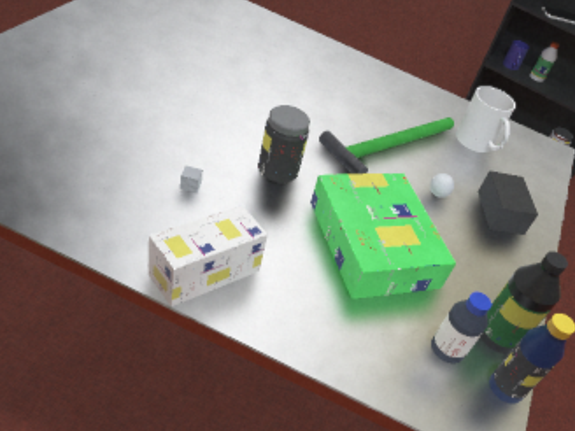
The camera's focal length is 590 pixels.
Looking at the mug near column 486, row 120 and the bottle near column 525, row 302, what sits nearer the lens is the bottle.
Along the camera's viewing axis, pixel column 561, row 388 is 154.7 cm out.
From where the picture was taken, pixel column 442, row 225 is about 99.7 cm away.
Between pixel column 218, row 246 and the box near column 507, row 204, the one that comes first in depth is pixel column 218, row 246.
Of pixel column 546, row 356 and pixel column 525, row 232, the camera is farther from pixel column 525, row 232.
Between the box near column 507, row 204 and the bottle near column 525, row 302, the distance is 28.8 cm.
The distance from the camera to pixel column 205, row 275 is 76.8 cm.
